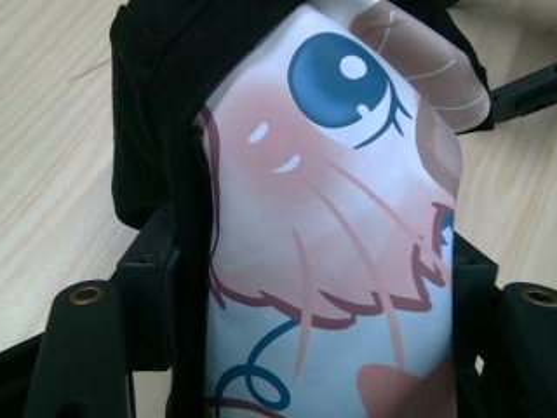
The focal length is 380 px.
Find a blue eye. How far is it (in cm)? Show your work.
Location: (340, 86)
Opposite edges: (305, 44), (380, 135)
Span in pixels = √((380 − 305)² + (135 − 44)²) = 118 px
Real span ≈ 2.0 cm
Depth = focal length × real span ÷ span in pixels = 380 × 2.0 ÷ 118 = 6.4 cm
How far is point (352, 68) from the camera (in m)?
0.063
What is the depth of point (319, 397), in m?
0.056
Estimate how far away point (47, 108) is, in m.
0.207
